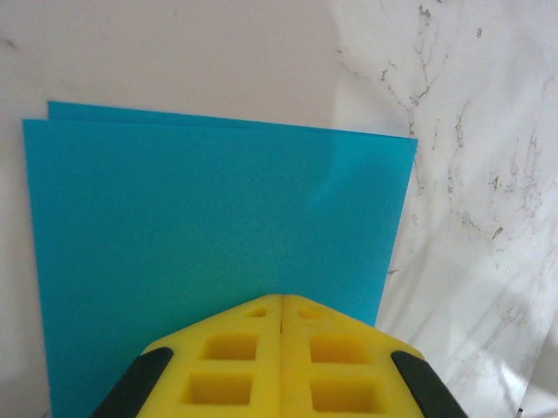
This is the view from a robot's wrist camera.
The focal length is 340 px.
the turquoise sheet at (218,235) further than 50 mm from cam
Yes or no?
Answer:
yes
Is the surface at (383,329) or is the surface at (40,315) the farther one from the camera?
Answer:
the surface at (383,329)
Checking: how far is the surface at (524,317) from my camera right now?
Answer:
348 mm
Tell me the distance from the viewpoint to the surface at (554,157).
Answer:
247 mm
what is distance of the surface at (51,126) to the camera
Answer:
49 mm
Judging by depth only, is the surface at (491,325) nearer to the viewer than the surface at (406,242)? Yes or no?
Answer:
no
